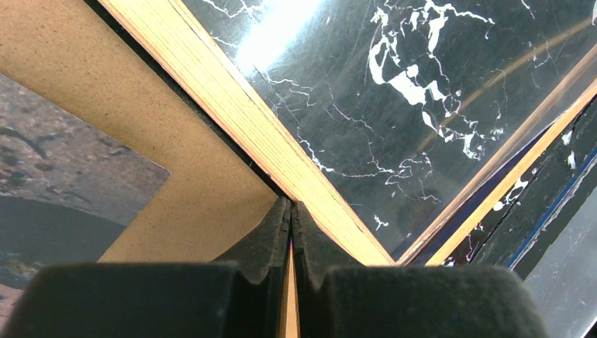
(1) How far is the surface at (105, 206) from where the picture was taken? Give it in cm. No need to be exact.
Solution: ~12 cm
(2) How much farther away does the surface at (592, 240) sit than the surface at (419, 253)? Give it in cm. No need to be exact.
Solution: ~20 cm
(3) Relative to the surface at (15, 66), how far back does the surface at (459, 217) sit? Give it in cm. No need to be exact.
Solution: ~14 cm
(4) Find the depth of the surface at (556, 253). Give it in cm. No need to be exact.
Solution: ~39 cm
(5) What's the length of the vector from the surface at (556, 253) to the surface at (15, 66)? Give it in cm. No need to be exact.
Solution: ~49 cm
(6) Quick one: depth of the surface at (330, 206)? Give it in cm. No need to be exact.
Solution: ~17 cm
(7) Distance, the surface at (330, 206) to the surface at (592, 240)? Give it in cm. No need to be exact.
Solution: ~46 cm
